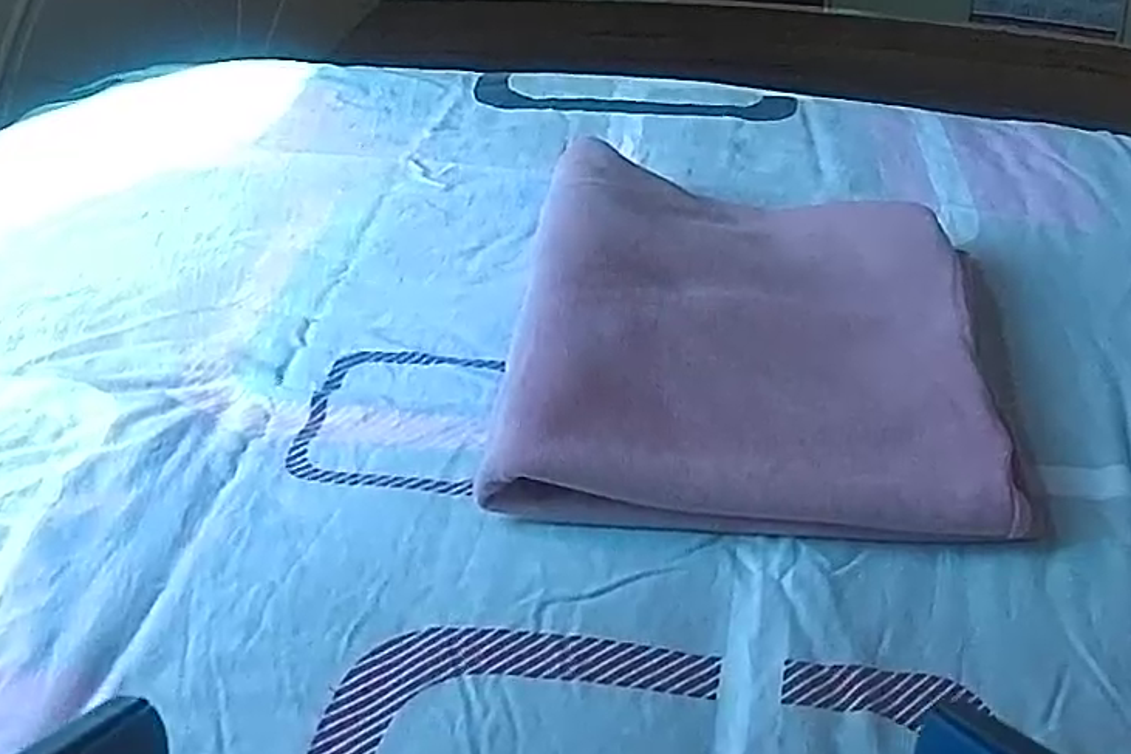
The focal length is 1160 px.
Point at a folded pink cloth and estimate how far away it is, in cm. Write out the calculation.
Location: (754, 364)
Endpoints: (518, 320), (1009, 415)
Apparent size = √((1009 - 518)² + (415 - 320)²) = 500 px
True size ≈ 23.3 cm
Distance from the camera = focal length · true size / apparent size = 1160 · 23.3 / 500 = 54.1 cm
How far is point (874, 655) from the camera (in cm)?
43.7
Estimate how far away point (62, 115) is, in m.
0.845
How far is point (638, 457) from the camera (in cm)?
48.7
